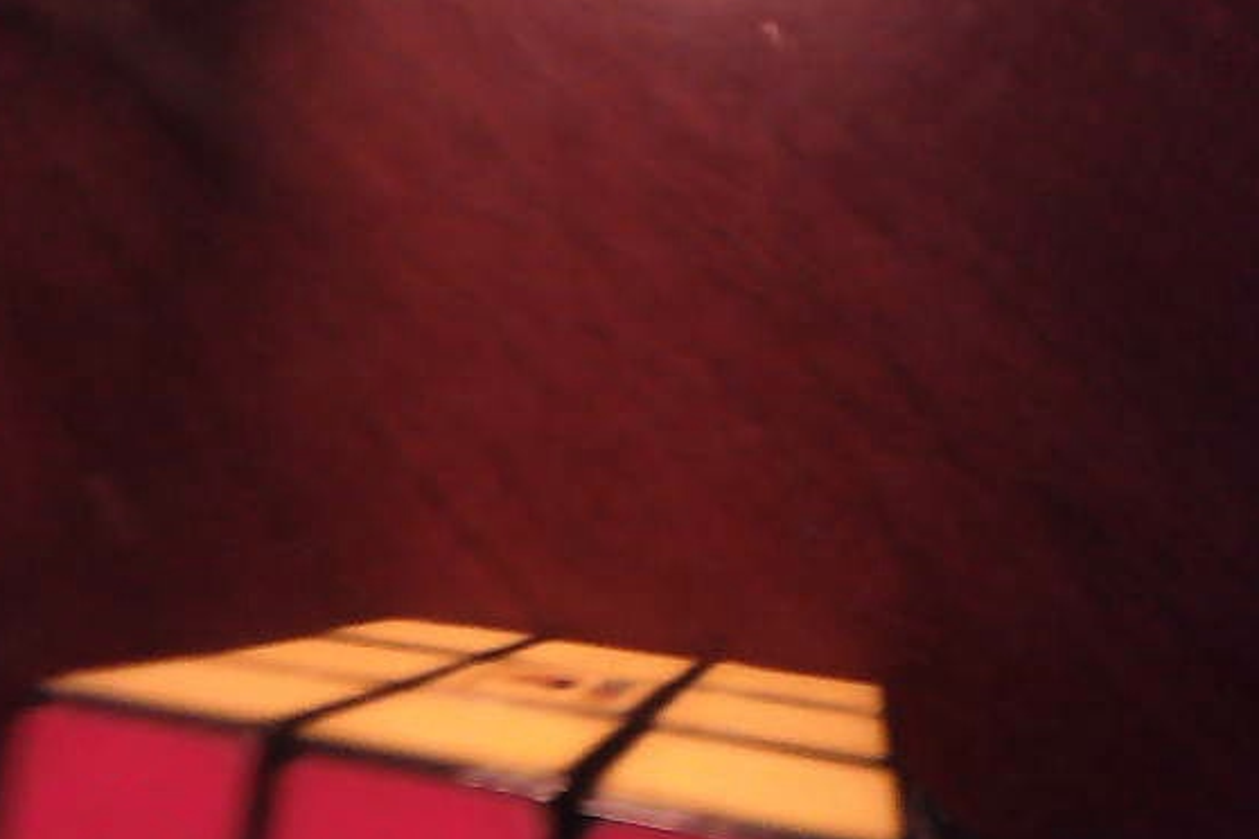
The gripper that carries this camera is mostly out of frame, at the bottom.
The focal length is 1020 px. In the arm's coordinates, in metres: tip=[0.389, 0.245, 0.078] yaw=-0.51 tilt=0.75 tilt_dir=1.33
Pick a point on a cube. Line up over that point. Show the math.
Cube: pixel (472, 797)
Going straight down, the gripper lands at: (499, 808)
Offset right in the image: about 0.011 m (as if seen from straight overhead; perspective puts the point's pixel left of the landing spot)
Offset up in the image: about 0.009 m
Image right, in the arm's axes = (cos(yaw), sin(yaw)) = (cos(-0.51), sin(-0.51)) = (0.873, -0.488)
Image up, in the arm's axes = (-sin(yaw), cos(yaw)) = (0.488, 0.873)
Move = offset right * image right + offset up * image up = 0.011 * (0.873, -0.488) + 0.009 * (0.488, 0.873) = (0.014, 0.002) m
New position = tip + move = (0.389, 0.245) + (0.014, 0.002) = (0.403, 0.247) m
Length of the move = sqrt(0.014^2 + 0.002^2) = 0.014 m
Lined up already (within 0.02 m)? 0.014 < 0.02, so yes
